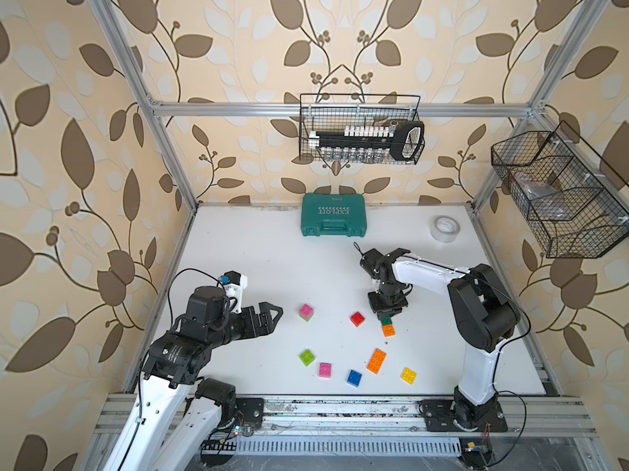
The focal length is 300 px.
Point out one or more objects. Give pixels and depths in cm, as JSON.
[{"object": "red lego brick", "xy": [357, 318], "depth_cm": 90.5}, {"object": "green plastic tool case", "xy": [322, 215], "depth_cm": 114.1}, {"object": "pink lego brick", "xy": [325, 369], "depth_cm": 81.5}, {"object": "long orange lego brick", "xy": [375, 363], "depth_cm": 82.9}, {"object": "blue lego brick", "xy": [354, 377], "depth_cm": 80.2}, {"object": "clear tape roll", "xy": [443, 228], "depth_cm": 114.3}]
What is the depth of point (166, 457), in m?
0.522
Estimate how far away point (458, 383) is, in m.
0.659
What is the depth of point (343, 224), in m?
1.110
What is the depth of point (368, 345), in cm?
87.6
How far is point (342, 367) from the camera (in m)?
0.826
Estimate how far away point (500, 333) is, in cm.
51.5
